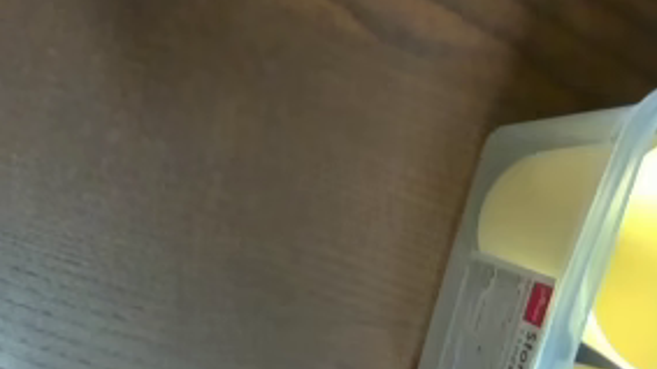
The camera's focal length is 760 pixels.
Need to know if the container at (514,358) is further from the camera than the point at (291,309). No
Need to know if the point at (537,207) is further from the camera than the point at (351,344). No
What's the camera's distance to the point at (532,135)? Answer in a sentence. It's about 283 millimetres away.
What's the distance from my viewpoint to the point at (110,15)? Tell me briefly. Close to 262 millimetres.
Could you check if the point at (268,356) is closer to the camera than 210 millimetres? No
